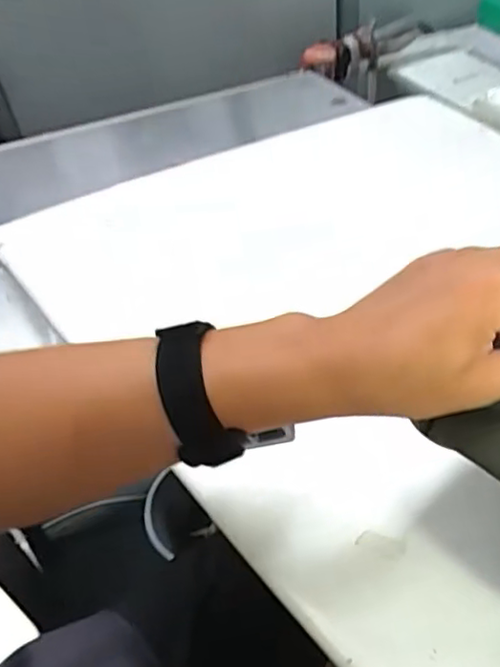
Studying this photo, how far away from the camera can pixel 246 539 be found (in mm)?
389

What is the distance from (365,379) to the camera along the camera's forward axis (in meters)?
0.275

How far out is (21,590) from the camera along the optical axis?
532mm

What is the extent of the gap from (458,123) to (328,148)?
0.591 ft

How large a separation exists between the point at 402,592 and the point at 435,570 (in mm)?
27

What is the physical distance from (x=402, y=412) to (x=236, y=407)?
80 millimetres

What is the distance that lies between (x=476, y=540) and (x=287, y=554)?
4.83 inches

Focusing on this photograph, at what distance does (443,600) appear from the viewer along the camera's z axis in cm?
33.6

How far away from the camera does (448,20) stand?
1.564 metres

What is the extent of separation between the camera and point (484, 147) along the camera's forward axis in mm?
842

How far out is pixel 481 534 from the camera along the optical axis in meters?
0.360

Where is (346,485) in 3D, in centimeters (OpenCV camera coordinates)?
(6.5, 10.3, 39.5)

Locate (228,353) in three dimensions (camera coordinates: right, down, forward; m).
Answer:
(-0.007, 0.013, 0.304)

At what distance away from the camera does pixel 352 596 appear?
353mm

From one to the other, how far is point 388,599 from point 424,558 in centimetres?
3.6

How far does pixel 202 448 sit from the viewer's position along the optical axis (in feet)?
1.018

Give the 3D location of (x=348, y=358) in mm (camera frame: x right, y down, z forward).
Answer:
(45, 13, 275)

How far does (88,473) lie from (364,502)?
0.173m
